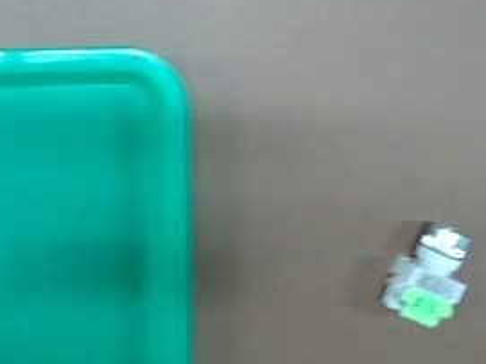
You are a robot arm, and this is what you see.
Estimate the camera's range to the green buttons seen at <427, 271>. About 48.3cm.
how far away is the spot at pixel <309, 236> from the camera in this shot Its depth is about 48.7cm.
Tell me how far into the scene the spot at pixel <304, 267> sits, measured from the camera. That's 49.1cm.
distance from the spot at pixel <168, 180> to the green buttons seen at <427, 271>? Around 18.5cm.
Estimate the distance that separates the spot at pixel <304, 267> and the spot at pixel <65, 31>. They're about 22.6cm apart.
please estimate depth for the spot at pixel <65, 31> 42.9cm, roughly.
